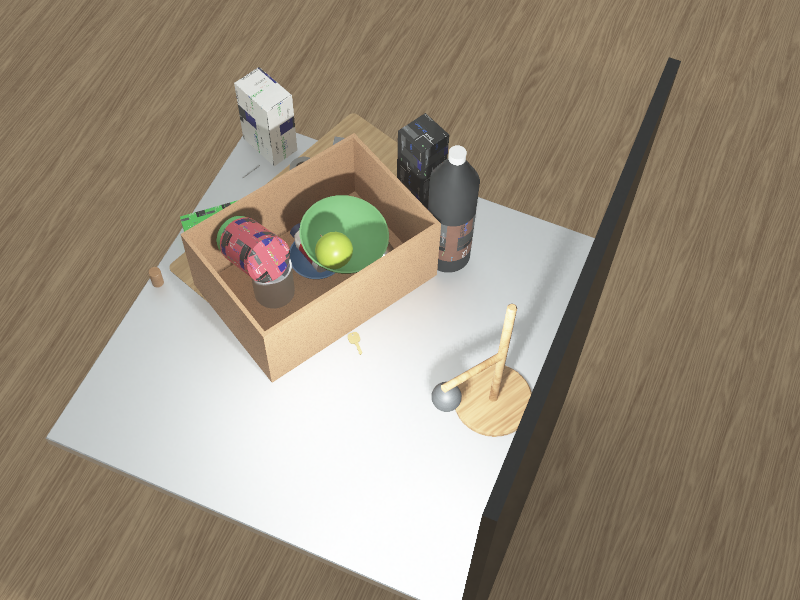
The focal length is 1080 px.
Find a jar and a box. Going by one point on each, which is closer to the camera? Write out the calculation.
Jar: pixel (253, 248), depth ~ 185.2 cm
Box: pixel (266, 116), depth ~ 206.9 cm
Compare the depths: 185.2 < 206.9
Answer: jar
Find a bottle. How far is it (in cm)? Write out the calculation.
Pixel: (454, 208)
Edges: (428, 206), (475, 211)
Span in the image = sqrt((475 - 428)**2 + (211 - 206)**2) = 47 px
True span ~ 8.5 cm
Distance = focal length * true span / span in the image = 1080 * 8.5 / 47 = 195.3 cm
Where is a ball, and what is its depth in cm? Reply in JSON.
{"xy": [446, 398], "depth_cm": 172.3}
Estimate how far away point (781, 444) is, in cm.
267.9
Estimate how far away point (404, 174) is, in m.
2.074
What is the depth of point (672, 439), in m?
2.681
